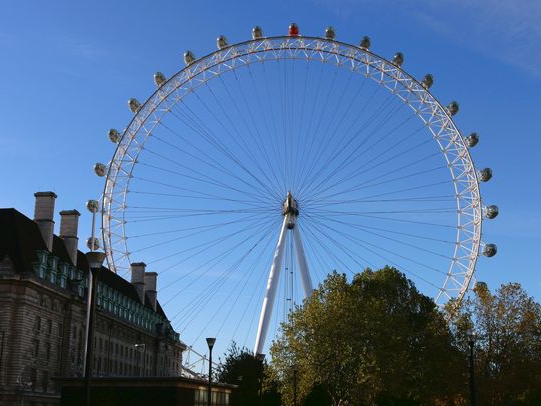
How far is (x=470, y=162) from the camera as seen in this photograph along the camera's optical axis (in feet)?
214

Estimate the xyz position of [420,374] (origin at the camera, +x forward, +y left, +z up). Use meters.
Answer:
(67.14, -13.48, -15.41)

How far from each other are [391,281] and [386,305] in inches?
115

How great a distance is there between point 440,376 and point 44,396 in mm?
40408

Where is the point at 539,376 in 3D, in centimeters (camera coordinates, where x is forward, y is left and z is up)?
(6219, -2243, -1447)

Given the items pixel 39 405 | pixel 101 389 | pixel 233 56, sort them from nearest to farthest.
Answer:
1. pixel 101 389
2. pixel 233 56
3. pixel 39 405

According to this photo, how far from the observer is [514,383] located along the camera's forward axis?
200 feet

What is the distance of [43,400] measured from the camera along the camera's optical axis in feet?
255

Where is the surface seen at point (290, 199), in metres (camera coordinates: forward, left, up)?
(60.64, -1.63, 0.28)

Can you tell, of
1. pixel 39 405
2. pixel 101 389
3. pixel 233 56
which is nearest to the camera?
pixel 101 389

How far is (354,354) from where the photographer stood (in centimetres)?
6683

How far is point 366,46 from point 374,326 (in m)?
24.7

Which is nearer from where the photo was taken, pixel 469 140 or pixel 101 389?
pixel 101 389

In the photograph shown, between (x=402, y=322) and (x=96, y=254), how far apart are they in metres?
47.6

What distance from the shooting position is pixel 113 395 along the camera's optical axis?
5420cm

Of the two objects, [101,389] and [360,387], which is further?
[360,387]

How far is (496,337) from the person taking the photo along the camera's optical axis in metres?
61.8

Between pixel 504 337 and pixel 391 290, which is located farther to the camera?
pixel 391 290

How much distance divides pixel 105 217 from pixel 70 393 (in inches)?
748

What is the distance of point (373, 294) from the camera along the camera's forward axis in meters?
75.3

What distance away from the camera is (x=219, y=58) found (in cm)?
6446

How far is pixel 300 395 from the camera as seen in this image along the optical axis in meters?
70.7

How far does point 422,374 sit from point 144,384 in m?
26.4
